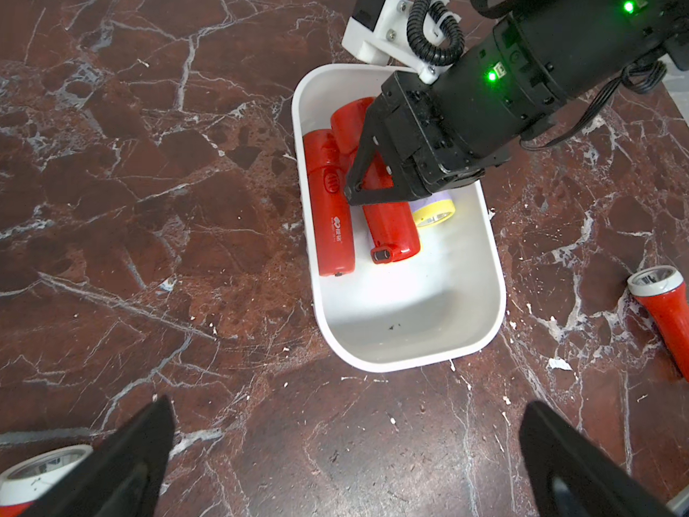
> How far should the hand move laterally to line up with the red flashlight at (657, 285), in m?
Right by 0.333m
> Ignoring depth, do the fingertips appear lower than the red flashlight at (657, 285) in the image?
Yes
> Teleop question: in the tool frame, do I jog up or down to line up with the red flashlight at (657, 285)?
Down
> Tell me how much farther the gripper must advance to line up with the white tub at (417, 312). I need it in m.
0.206m
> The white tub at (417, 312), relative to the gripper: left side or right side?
Right
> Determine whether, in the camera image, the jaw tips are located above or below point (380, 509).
Above
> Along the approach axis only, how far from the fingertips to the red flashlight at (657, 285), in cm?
25.0cm
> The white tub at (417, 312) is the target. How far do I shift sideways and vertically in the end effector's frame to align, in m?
Right by 0.069m; down by 0.146m
